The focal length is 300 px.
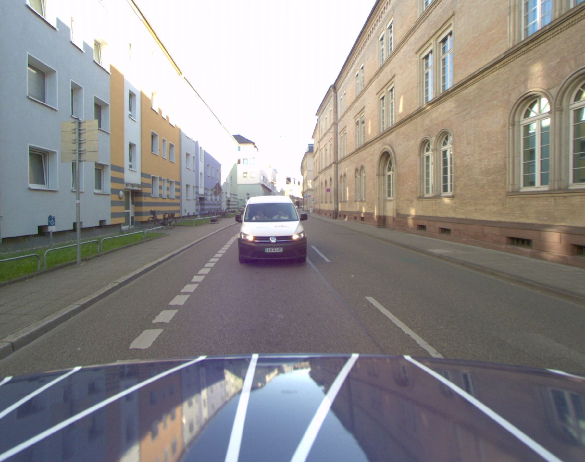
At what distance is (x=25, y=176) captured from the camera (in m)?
7.78

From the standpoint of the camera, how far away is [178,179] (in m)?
22.3

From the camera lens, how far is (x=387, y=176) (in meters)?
19.8

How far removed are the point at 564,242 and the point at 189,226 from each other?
677 inches

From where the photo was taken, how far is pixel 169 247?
1066 cm

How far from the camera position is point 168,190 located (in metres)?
19.9

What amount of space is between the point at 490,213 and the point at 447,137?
13.4 feet

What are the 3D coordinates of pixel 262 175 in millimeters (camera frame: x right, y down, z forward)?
(-7476, -13264, 68448)

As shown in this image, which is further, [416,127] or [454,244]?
[416,127]

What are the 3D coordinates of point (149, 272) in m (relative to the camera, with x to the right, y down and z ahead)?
(-3.55, 1.03, 7.00)

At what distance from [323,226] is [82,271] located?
1797 centimetres

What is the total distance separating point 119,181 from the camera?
13230mm

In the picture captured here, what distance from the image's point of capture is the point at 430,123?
44.5ft

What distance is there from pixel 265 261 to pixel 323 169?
33.9 m

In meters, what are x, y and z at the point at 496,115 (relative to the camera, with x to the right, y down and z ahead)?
(6.24, -3.62, 9.78)

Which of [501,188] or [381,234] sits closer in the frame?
[501,188]

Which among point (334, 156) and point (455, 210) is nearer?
point (455, 210)

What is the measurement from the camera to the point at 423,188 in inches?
580

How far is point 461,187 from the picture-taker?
11.7 metres

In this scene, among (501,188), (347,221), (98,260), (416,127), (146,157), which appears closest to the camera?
(98,260)

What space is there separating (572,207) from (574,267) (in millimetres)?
1375

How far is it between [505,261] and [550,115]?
12.8ft

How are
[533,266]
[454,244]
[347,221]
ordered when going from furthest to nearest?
[347,221], [454,244], [533,266]
